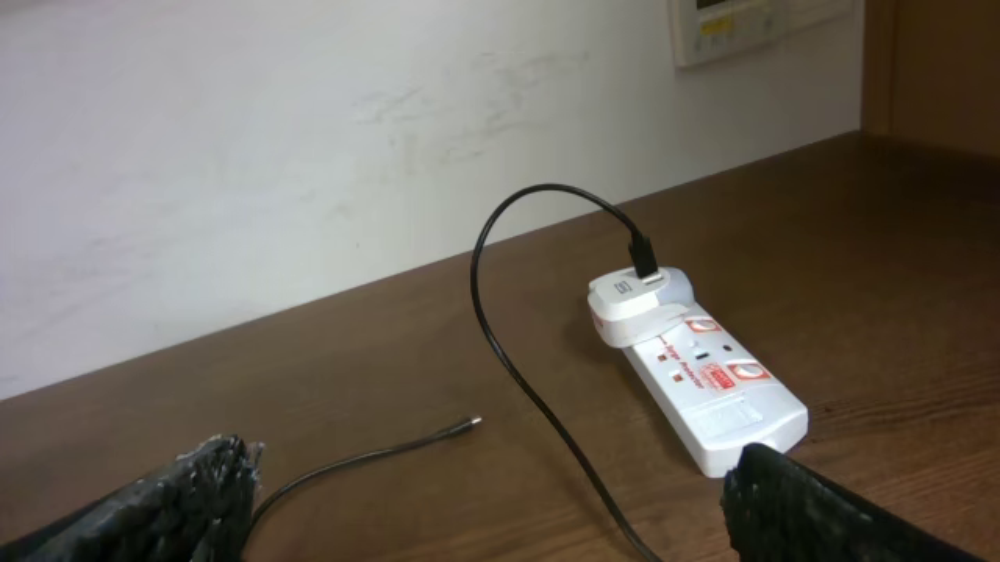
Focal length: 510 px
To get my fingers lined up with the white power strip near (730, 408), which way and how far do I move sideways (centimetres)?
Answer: Right 13.2 cm
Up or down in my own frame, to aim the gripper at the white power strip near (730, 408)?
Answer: Down
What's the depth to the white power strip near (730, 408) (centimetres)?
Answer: 28.5 cm
